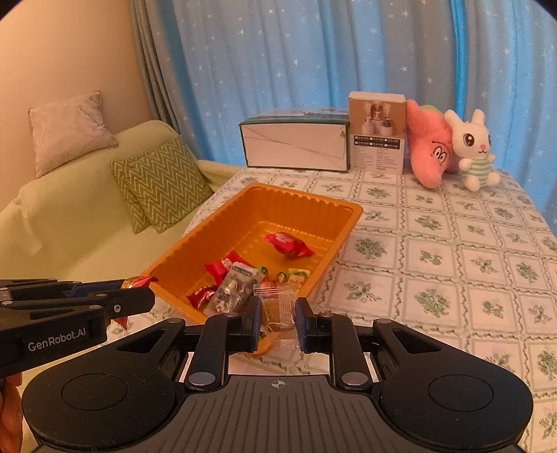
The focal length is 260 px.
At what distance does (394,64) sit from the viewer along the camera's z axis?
61.3 cm

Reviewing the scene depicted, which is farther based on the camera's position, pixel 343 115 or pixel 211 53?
pixel 211 53

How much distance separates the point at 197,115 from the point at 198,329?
1.459 m

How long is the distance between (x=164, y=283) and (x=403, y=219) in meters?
0.407

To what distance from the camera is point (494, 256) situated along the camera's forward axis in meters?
0.324

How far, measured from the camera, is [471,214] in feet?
1.344

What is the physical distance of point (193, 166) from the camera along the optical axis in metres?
1.230

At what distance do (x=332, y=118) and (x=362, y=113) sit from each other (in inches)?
3.13

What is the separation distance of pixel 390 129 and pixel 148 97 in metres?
1.453

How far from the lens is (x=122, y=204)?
112.6 centimetres

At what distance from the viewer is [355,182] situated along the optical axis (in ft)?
1.819

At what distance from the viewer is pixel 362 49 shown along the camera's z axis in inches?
24.76

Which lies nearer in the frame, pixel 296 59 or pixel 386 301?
pixel 386 301

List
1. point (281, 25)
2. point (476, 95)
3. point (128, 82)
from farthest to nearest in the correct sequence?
point (128, 82)
point (281, 25)
point (476, 95)

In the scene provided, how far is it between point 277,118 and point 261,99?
0.489m

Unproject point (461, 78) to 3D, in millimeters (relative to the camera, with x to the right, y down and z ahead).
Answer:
(517, -457, 483)

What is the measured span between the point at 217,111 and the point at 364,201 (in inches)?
39.67

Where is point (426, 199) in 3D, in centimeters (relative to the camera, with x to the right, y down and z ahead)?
(30.9, -8.7, 47.2)

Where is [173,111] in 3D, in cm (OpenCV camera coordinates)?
(-59.1, -73.8, 126.6)

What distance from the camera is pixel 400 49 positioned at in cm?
56.3

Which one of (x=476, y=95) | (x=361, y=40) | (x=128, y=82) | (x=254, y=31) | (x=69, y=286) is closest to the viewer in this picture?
(x=69, y=286)

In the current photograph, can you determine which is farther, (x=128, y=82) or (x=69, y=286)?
(x=128, y=82)

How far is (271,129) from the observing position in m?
0.595
